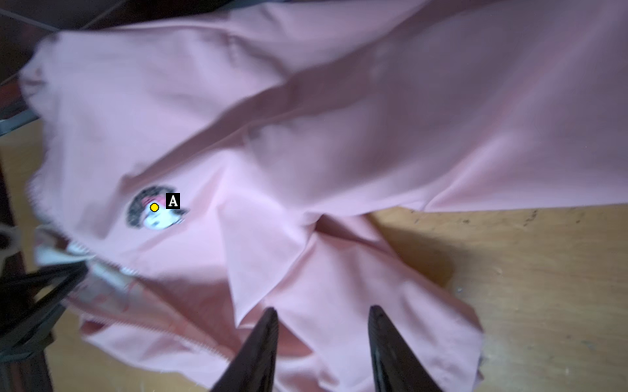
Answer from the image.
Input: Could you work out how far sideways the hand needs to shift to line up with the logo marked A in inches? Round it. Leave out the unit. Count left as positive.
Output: 5
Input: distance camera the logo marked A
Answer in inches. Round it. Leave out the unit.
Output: 7
